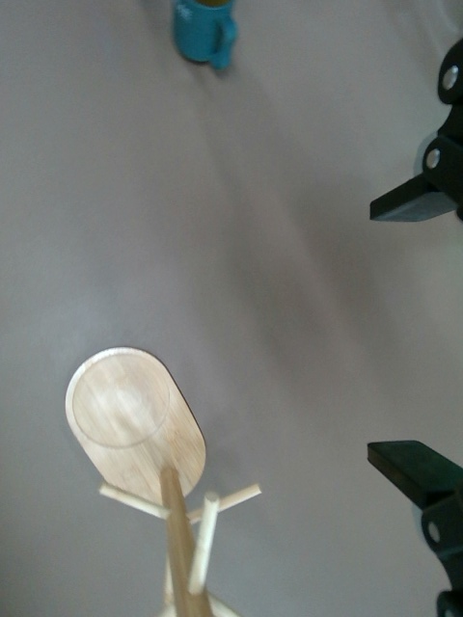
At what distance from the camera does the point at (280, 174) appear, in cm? Somewhere near 55.5 cm.
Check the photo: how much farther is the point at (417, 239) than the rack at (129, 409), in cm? Something like 14.0 cm.
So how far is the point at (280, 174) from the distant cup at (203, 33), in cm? Looks like 20.7 cm.
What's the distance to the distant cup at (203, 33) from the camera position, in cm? Close to 48.0 cm.
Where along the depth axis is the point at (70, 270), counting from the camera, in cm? Around 47.4 cm.
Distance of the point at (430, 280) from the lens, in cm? Maybe 60.7 cm.
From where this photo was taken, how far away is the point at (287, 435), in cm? Somewhere near 53.0 cm.
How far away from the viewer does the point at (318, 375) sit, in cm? About 54.8 cm.
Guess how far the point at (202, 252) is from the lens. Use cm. The point at (202, 252) sits about 51.9 cm away.
